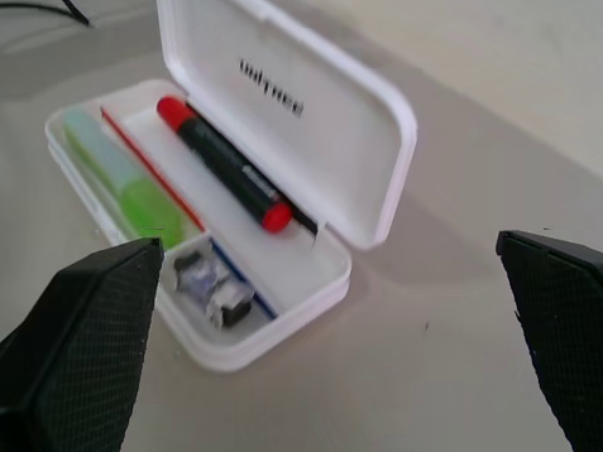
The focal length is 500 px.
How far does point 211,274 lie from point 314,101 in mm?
94

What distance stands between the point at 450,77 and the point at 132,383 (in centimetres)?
37.6

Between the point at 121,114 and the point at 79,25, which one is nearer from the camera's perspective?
the point at 121,114

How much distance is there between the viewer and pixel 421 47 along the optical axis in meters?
0.429

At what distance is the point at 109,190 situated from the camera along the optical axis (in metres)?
0.270

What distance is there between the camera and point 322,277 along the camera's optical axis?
0.250 m

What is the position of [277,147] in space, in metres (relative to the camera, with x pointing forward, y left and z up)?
(0.271, 0.013, 0.043)

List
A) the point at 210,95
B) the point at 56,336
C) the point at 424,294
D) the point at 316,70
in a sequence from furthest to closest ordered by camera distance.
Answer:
1. the point at 210,95
2. the point at 424,294
3. the point at 316,70
4. the point at 56,336

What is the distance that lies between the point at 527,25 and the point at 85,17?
0.409 metres

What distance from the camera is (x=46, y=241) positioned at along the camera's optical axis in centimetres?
25.8

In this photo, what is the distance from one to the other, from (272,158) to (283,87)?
0.153 ft

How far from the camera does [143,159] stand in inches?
11.30

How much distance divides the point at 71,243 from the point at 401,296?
172 mm

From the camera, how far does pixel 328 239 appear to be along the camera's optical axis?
0.260 meters

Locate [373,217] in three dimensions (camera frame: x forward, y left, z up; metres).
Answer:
(0.227, -0.033, 0.004)

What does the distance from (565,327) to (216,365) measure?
0.163 metres

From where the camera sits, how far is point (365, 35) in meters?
0.435

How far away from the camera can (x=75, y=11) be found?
0.415 m

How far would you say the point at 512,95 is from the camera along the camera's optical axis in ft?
1.261

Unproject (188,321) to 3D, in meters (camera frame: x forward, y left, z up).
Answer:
(0.231, 0.052, -0.044)

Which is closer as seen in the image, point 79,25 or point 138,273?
point 138,273

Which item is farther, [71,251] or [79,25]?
[79,25]

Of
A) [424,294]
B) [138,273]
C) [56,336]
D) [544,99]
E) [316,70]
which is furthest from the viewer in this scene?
[544,99]
